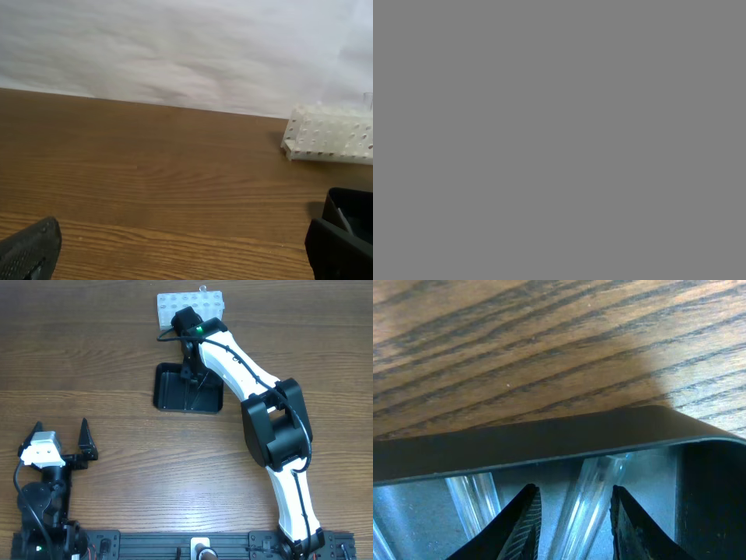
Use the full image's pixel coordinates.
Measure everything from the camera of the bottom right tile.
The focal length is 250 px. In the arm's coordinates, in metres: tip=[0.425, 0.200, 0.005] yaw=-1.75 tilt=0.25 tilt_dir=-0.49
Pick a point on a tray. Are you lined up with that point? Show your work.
Tray: pixel (559, 439)
Spot straight below the gripper: (576, 478)
Gap right in the picture: about -0.004 m
Gap up in the picture: about 0.033 m
Picture right, in the arm's axes = (cos(yaw), sin(yaw)) = (cos(-1.75), sin(-1.75)) = (-0.178, -0.984)
Picture up, in the arm's axes = (-sin(yaw), cos(yaw)) = (0.984, -0.178)
Move = gap right * picture right + gap up * picture up = -0.004 * (-0.178, -0.984) + 0.033 * (0.984, -0.178) = (0.033, -0.002) m
Target = tip + move = (0.425, 0.200) + (0.033, -0.002) = (0.458, 0.198) m
Length of the move = sqrt(0.033^2 + (-0.002)^2) = 0.033 m
Lined up (within 0.02 m)? 0.033 >= 0.02, so no
